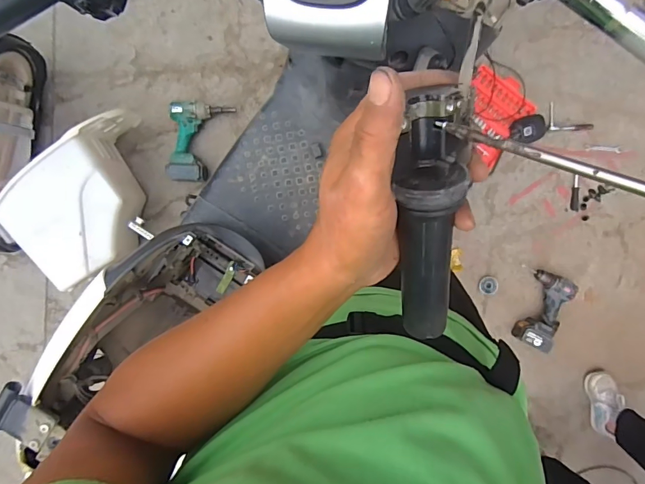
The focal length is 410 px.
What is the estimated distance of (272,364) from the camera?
306 mm

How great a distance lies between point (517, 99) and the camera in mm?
1260

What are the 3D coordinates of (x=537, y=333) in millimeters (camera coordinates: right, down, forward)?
(679, 290, 1282)

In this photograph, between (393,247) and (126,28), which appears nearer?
(393,247)

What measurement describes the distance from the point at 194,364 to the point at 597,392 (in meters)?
1.49

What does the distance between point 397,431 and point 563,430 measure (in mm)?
1455

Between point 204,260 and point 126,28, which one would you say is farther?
point 126,28

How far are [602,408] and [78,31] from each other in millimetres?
2021

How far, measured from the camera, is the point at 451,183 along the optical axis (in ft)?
0.75

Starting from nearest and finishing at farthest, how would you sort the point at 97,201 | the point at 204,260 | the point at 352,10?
the point at 352,10
the point at 204,260
the point at 97,201

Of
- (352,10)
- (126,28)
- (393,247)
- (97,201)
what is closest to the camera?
(393,247)

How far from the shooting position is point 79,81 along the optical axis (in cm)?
128.7

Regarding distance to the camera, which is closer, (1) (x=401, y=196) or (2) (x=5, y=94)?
(1) (x=401, y=196)

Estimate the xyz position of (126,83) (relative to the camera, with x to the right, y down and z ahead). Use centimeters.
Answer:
(-61.8, -49.7, 127.6)

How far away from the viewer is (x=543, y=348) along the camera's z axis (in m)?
1.29

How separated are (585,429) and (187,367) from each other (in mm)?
1584

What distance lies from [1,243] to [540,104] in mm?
1681

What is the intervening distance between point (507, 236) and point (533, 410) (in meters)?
0.61

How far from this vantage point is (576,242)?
1.33 m

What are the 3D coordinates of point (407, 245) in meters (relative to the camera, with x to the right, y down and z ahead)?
(0.056, 0.002, 0.268)

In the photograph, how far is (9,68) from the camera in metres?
1.14

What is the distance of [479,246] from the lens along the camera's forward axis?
1.33 m

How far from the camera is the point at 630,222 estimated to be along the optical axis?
4.290ft
